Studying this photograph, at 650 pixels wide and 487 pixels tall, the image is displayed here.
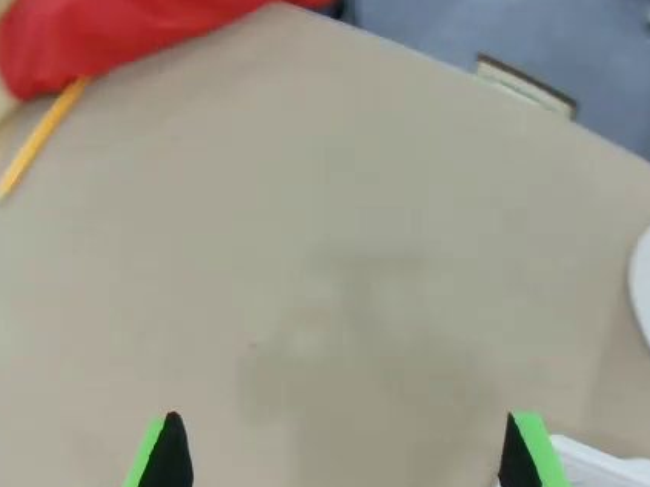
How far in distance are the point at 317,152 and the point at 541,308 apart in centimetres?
19.8

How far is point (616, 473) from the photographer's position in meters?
0.304

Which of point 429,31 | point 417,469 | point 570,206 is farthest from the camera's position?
point 429,31

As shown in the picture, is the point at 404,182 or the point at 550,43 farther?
the point at 550,43

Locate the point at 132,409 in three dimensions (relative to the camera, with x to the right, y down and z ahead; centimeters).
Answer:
(-14.1, 11.9, 37.8)

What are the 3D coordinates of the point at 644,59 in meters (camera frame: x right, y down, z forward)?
(0.908, -0.543, 1.364)

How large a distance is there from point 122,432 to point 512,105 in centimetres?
38.3

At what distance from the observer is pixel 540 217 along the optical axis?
1.286 feet

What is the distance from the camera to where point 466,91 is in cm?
40.9

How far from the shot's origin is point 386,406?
0.374m

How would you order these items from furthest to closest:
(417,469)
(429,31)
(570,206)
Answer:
(429,31) → (570,206) → (417,469)

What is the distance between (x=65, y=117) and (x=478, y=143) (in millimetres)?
326

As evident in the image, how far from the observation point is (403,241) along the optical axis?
392 millimetres

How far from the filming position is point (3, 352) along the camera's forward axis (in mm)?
386

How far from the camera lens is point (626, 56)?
4.479 ft

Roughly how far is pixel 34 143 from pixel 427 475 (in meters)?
0.392

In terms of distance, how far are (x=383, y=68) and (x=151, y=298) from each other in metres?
0.243

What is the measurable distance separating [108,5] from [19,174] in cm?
15.3

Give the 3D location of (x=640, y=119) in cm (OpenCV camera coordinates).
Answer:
(85.2, -35.0, 133.3)

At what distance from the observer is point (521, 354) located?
0.376m

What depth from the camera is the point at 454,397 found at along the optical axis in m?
0.373

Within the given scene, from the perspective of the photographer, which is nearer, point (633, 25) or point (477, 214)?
point (477, 214)

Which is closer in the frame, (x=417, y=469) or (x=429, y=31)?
(x=417, y=469)
